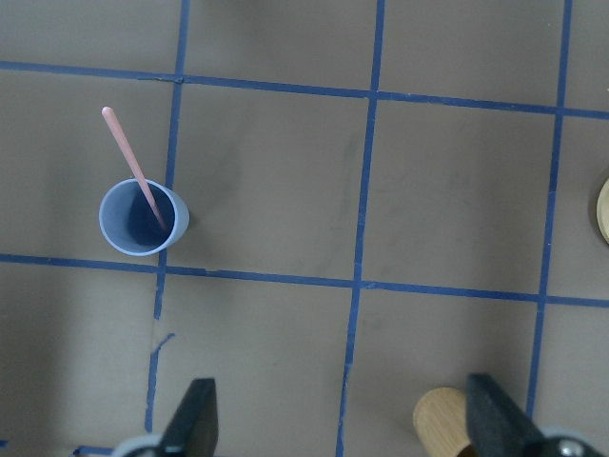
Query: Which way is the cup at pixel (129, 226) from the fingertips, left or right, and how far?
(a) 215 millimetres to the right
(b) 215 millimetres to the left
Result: b
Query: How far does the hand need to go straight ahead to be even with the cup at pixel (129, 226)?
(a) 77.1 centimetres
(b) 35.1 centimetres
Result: b
